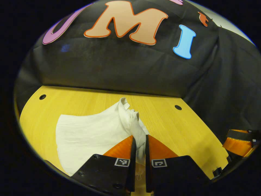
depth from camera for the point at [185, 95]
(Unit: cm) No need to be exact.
59 centimetres
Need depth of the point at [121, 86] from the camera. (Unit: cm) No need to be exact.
47 centimetres
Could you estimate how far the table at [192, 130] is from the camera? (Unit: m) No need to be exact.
0.33 metres
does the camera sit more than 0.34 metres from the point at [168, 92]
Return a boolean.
true
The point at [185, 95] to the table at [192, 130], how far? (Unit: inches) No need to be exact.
14 inches
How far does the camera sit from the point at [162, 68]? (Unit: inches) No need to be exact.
17 inches
